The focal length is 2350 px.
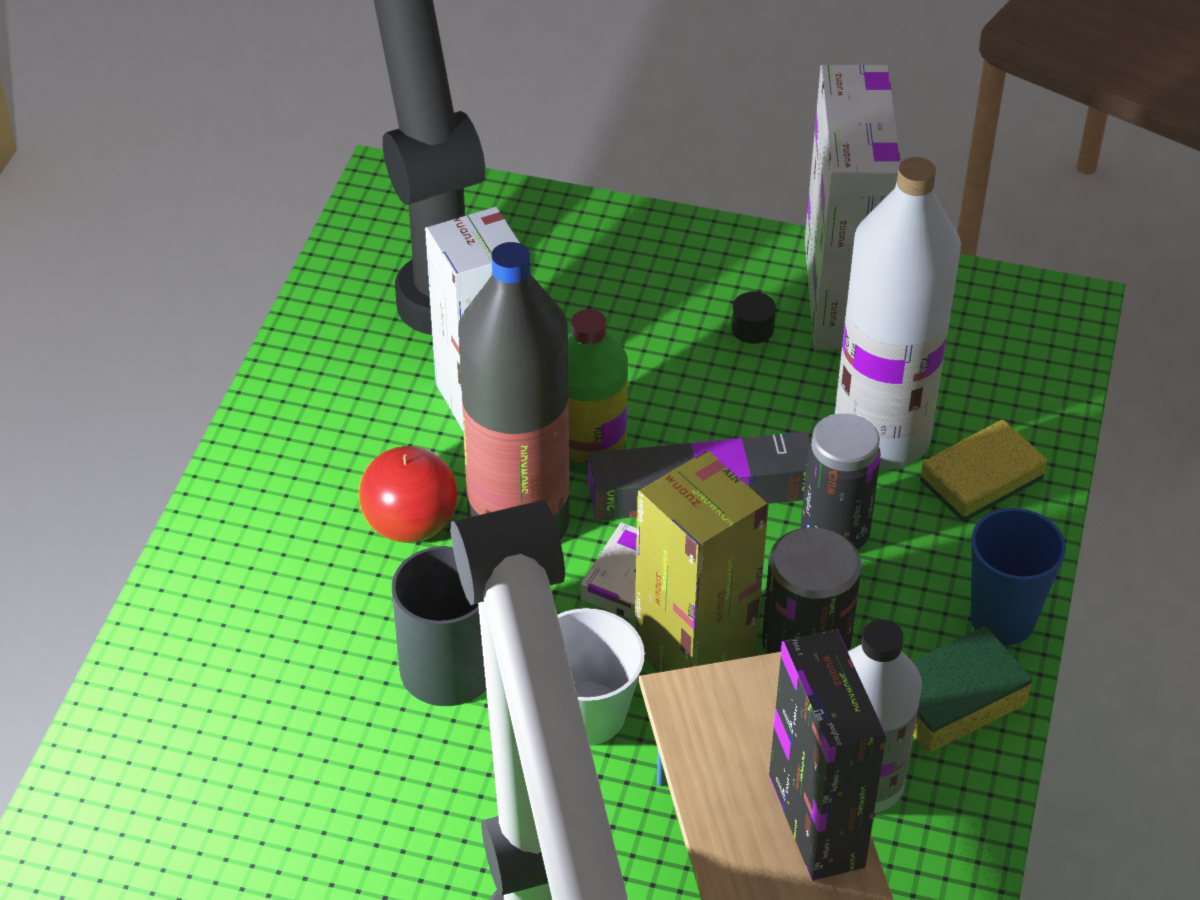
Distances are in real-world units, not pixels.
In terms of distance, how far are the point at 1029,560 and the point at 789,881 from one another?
41.5cm

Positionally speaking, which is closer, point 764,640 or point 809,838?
point 809,838

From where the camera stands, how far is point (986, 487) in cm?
204.6

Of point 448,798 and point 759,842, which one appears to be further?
point 448,798

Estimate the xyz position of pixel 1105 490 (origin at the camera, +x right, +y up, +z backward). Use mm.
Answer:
(623, -50, -2900)

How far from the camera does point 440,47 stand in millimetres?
2047

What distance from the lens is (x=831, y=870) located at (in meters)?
1.677

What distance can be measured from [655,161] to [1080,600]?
93.3 centimetres

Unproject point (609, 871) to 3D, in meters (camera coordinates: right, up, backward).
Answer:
(0.005, -0.240, -1.341)

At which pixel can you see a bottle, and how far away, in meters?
[515,391], 1.873 meters

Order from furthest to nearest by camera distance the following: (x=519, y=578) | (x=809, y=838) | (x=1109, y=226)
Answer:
1. (x=1109, y=226)
2. (x=809, y=838)
3. (x=519, y=578)

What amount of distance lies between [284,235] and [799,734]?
1.750 metres

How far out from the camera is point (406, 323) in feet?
7.254

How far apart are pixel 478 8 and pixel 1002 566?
184.0 centimetres

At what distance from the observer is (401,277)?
2.211 meters

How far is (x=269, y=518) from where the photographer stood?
205.2 centimetres

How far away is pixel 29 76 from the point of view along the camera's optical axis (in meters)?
3.444

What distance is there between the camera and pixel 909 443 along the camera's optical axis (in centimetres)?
207.6
